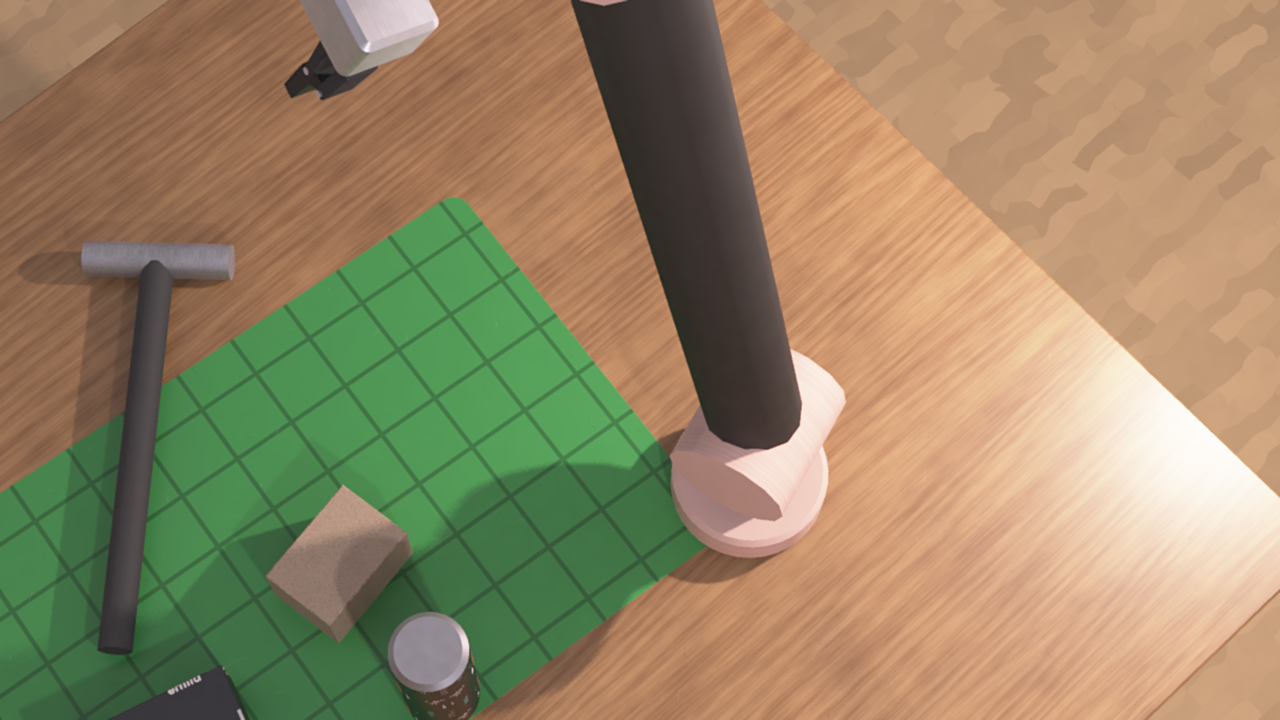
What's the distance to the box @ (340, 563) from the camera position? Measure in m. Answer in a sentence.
Relative to the camera, the box @ (340, 563) sits at a depth of 1.50 metres.
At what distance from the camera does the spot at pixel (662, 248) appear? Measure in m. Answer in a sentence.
The spot at pixel (662, 248) has a depth from the camera of 1.19 metres.
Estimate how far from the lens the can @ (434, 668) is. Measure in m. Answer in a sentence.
The can @ (434, 668) sits 1.39 metres from the camera.
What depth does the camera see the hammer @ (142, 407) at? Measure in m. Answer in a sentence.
Relative to the camera, the hammer @ (142, 407) sits at a depth of 1.57 metres.
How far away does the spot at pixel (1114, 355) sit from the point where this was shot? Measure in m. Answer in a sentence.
The distance from the camera to the spot at pixel (1114, 355) is 1.62 metres.
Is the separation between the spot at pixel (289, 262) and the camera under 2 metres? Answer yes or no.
yes
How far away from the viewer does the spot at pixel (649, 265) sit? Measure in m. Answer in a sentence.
The spot at pixel (649, 265) is at a depth of 1.64 metres.
